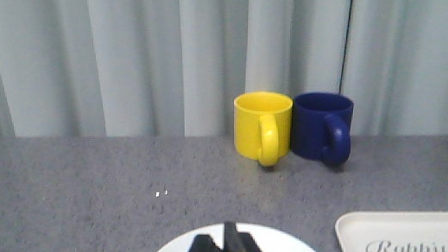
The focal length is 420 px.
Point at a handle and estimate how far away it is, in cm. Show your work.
Pixel: (268, 149)
Opposite edges: (268, 114), (268, 166)
Size in pixels = 166 − 114 = 52 px
True size ≈ 7.4 cm
Depth = focal length × true size ÷ size in pixels = 420 × 7.4 ÷ 52 = 59.8 cm
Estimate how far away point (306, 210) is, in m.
0.528
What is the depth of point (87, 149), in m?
0.694
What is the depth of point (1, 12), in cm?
63.2
